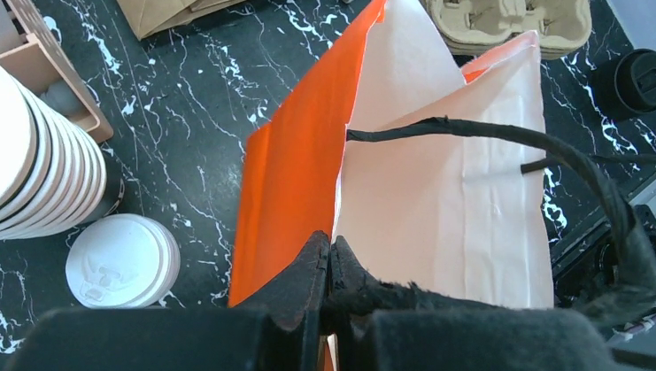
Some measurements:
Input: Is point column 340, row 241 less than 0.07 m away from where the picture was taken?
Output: no
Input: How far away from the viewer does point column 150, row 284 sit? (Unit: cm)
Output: 34.4 cm
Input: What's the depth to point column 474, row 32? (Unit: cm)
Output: 42.3 cm
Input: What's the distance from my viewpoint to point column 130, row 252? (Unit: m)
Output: 0.345 m
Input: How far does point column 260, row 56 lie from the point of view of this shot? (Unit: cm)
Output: 43.1 cm
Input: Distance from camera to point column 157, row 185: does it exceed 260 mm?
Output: yes
